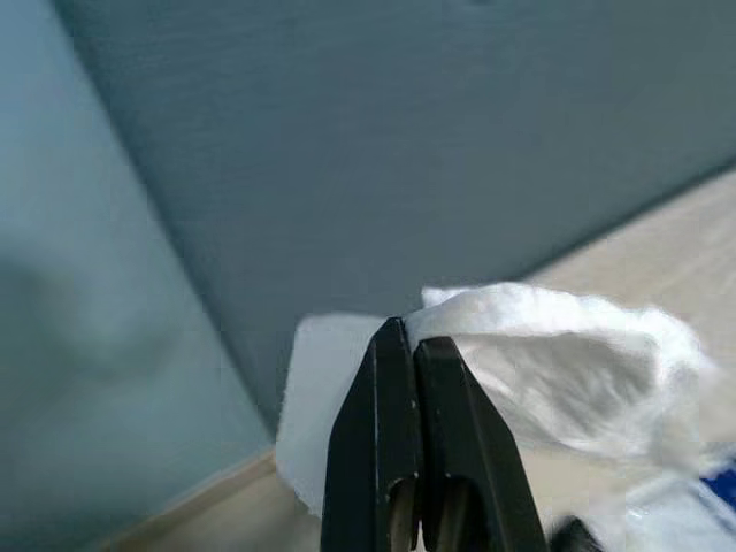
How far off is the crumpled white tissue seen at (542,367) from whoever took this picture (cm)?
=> roughly 10.7 cm
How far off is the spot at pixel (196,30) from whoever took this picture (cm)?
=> roughly 25.2 cm
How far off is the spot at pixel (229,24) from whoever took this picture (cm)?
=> roughly 25.5 cm
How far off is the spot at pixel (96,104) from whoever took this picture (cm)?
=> roughly 26.3 cm
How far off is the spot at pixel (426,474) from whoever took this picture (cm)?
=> roughly 6.8 cm
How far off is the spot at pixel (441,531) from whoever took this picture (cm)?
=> roughly 6.9 cm
